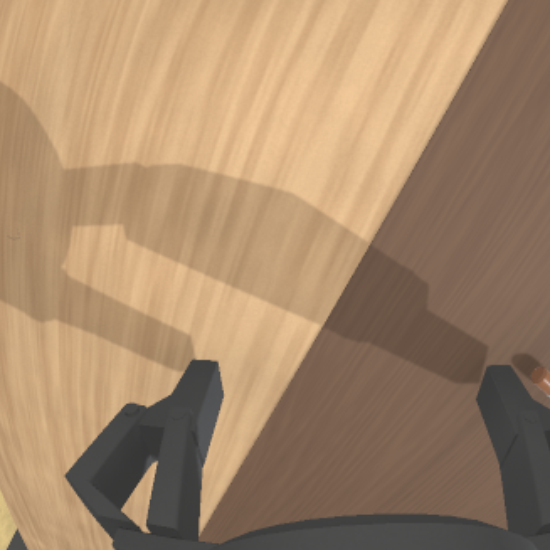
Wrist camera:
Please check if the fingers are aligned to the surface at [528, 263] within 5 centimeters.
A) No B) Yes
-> A
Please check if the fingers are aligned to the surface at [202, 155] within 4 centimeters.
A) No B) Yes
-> A
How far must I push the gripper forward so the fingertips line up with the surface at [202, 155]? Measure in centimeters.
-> 0.8 centimeters
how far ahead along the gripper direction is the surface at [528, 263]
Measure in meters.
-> 0.006 meters
